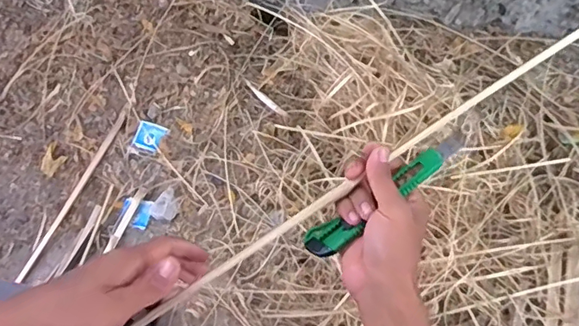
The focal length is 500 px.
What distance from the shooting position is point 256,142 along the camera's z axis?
1.03 meters

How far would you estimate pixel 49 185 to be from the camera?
41.73 inches

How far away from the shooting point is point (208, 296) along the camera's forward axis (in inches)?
36.43

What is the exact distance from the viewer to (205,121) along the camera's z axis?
1.08 meters

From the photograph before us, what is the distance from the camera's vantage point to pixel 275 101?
1093 millimetres

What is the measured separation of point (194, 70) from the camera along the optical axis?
3.676ft

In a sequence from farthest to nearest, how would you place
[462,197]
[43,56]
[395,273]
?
[43,56], [462,197], [395,273]

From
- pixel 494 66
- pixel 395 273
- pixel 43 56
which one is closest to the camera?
pixel 395 273

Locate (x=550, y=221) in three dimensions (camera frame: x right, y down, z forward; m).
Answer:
(0.486, 0.108, 0.928)

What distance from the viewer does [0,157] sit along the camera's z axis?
1.08 metres

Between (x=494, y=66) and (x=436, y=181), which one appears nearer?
(x=436, y=181)

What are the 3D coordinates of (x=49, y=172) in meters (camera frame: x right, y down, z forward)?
(-0.515, 0.021, 1.068)

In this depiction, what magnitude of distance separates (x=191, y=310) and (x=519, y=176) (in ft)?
2.19

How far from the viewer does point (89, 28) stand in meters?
1.15

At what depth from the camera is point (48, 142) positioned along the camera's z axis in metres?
1.09

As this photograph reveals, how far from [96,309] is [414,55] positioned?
0.89 m

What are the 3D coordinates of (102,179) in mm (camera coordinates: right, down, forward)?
(-398, 36, 1061)

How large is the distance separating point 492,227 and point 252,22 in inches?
27.32

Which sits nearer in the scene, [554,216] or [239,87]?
[554,216]

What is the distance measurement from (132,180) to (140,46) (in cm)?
32.5

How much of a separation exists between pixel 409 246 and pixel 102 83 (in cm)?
92.0

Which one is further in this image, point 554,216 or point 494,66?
point 494,66

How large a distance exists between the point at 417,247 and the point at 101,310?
253 millimetres
